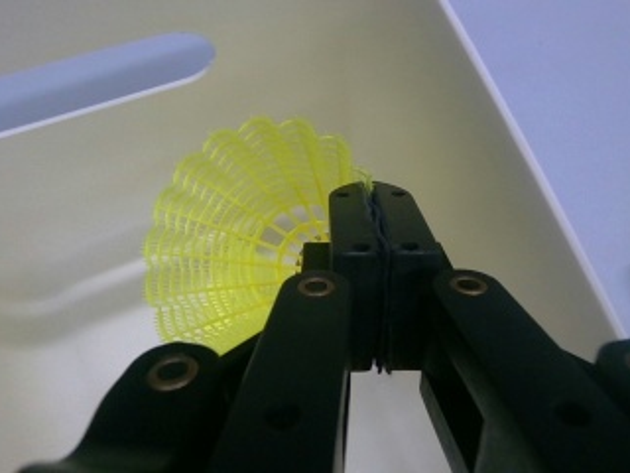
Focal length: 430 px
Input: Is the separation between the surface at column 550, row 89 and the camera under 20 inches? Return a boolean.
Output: True
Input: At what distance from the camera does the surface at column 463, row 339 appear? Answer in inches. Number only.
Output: 2.6
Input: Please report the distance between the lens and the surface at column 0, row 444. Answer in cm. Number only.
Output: 19.6
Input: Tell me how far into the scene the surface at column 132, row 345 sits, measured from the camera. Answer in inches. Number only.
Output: 8.3
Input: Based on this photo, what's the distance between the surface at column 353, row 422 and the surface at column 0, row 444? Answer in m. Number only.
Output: 0.159
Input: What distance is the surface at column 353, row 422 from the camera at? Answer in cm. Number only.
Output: 21.0
